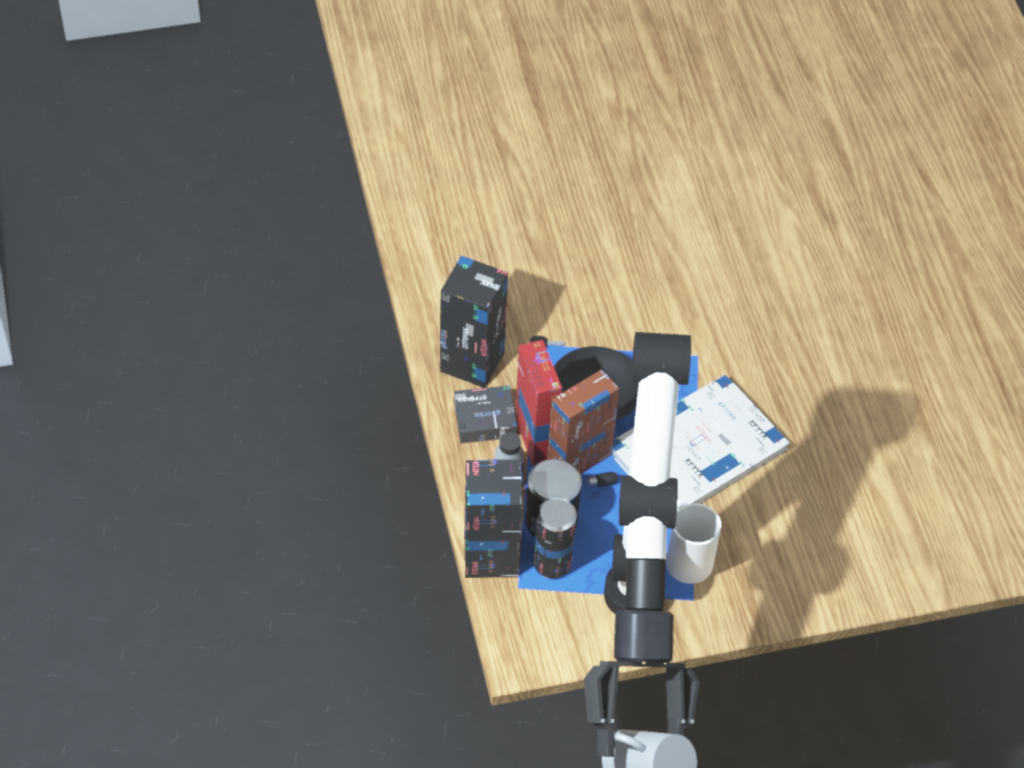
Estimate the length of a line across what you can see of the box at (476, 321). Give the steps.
True size ≈ 9.7 cm
Edges: (440, 320), (505, 323)
Size in the image = √((505 - 440)² + (323 - 320)²) = 65 px
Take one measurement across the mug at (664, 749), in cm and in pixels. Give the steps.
True size ≈ 9.7 cm
Edges: (614, 749), (693, 749)
Size in the image = 693 - 614 = 79 px
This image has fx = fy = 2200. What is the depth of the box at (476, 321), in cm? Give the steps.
Depth = focal length · true size / size in the image = 2200 · 9.7 / 65 = 328.3 cm
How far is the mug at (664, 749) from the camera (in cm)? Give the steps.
Depth = focal length · true size / size in the image = 2200 · 9.7 / 79 = 270.1 cm
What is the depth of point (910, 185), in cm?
350.8
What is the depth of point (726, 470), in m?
3.15
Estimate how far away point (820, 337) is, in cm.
332.4
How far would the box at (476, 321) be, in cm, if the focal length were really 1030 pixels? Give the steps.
Depth = focal length · true size / size in the image = 1030 · 9.7 / 65 = 153.7 cm
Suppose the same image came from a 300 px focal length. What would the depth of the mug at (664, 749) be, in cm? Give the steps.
Depth = focal length · true size / size in the image = 300 · 9.7 / 79 = 36.8 cm
